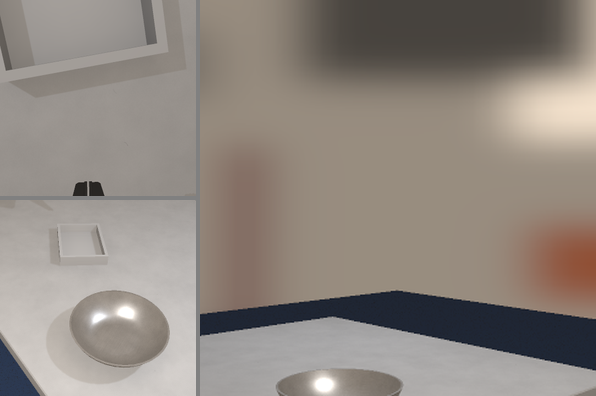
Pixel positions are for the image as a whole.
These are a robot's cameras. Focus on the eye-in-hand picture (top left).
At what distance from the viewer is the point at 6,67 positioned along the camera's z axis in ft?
0.54

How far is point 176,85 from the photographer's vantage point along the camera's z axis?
19.9 centimetres

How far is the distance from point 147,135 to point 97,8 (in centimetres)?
9.9

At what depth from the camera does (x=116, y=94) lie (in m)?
0.19

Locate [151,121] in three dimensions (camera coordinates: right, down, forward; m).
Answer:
(0.040, 0.017, 0.201)

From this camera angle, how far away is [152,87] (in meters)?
0.20

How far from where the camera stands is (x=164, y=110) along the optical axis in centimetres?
20.1

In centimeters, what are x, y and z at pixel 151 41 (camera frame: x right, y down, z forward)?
(3.5, -3.8, 17.9)

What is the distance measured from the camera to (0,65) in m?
0.16

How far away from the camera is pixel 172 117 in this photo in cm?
20.3

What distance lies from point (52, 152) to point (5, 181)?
0.132 feet

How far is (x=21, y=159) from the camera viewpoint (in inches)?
7.58

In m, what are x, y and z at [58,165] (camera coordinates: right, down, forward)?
(-0.030, 0.050, 0.197)

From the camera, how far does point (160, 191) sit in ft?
0.69

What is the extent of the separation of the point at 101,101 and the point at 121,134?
30 millimetres

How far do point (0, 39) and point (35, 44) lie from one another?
2.4cm
